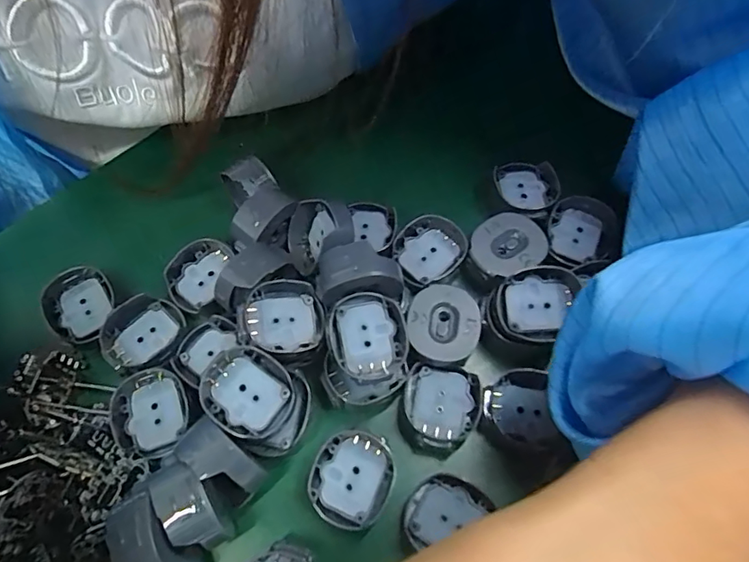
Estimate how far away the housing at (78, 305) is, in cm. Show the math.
Endpoints: (78, 266), (78, 345)
Real size ≈ 2.9 cm
Size in pixels = 345 − 266 = 79 px
Focal length ≈ 500 px
Distance from the camera = focal length × real size ÷ size in pixels = 500 × 2.9 ÷ 79 = 18.4 cm
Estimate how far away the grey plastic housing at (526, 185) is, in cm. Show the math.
Endpoints: (495, 188), (560, 188)
Real size ≈ 2.6 cm
Size in pixels = 560 − 495 = 65 px
Distance from the camera = focal length × real size ÷ size in pixels = 500 × 2.6 ÷ 65 = 20.0 cm
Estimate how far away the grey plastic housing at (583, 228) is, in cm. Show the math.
Endpoints: (547, 232), (620, 232)
Real size ≈ 2.8 cm
Size in pixels = 620 − 547 = 73 px
Distance from the camera = focal length × real size ÷ size in pixels = 500 × 2.8 ÷ 73 = 19.2 cm
